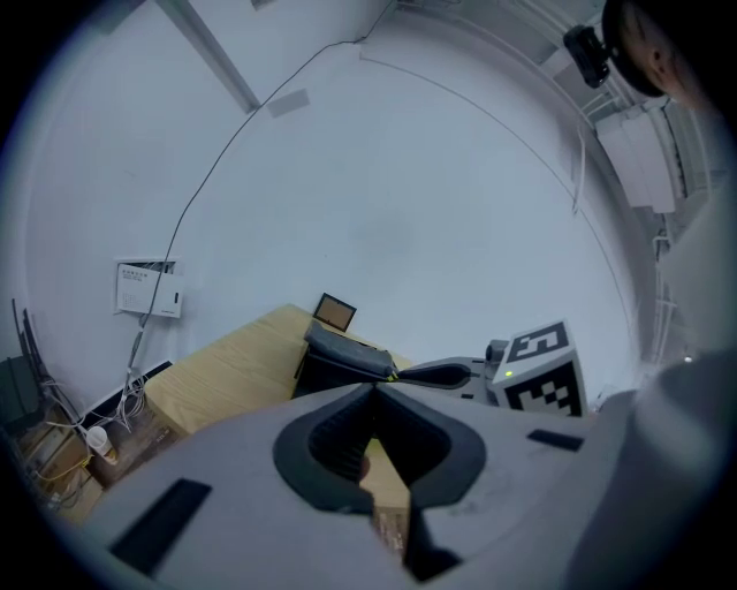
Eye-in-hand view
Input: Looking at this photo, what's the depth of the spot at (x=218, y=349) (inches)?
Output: approx. 11.0 in
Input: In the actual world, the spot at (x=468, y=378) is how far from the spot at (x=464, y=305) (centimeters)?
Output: approx. 66.8 cm
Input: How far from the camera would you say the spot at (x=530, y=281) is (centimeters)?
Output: approx. 73.7 cm
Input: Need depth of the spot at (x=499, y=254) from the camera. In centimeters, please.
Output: approx. 70.7 cm
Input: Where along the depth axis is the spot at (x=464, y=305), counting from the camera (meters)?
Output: approx. 0.737 m
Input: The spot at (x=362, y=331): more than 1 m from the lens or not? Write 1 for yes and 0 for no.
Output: 0
